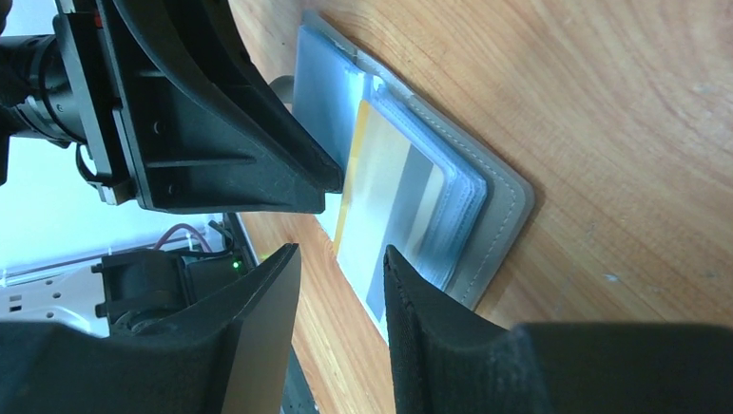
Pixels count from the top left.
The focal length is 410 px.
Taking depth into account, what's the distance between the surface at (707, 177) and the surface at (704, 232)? 1.1 cm
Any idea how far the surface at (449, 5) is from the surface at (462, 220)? 6.7 cm
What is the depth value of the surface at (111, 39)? 15.6 cm
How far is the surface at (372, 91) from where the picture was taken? 15.9 cm
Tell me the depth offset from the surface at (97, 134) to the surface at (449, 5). -4.7 cm
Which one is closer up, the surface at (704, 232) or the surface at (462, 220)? The surface at (704, 232)
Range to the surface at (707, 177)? 7.8 cm
